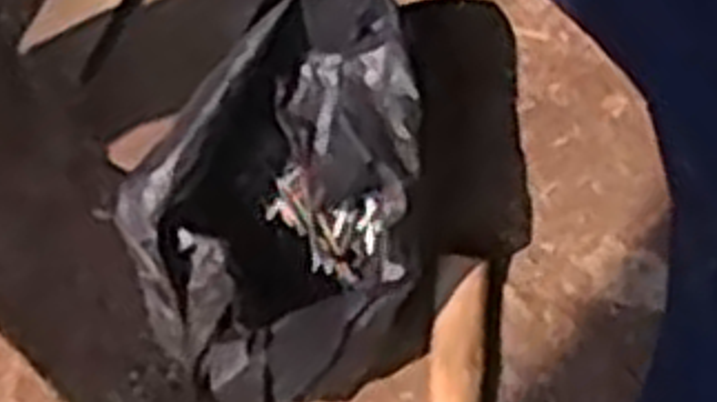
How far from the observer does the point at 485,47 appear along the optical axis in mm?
846

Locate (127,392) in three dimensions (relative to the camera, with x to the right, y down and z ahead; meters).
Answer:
(-0.126, 0.104, 0.826)

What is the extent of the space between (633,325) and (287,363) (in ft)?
0.70

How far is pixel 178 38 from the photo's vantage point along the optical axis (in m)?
0.82

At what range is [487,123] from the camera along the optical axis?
2.754 ft

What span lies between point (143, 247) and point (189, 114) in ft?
0.24

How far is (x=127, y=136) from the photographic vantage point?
2.677 feet

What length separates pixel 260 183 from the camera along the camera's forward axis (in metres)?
0.83

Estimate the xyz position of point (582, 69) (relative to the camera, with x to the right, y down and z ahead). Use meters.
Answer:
(0.131, -0.076, 0.837)

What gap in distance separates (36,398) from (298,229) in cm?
17.0

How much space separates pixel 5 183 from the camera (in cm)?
84.3

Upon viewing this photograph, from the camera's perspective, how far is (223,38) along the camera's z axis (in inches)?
32.53

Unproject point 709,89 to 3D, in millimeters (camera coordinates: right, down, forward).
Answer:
(130, -41, 530)

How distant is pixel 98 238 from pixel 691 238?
1.315 ft

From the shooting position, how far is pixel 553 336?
816 mm

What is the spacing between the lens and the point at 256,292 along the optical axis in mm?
830
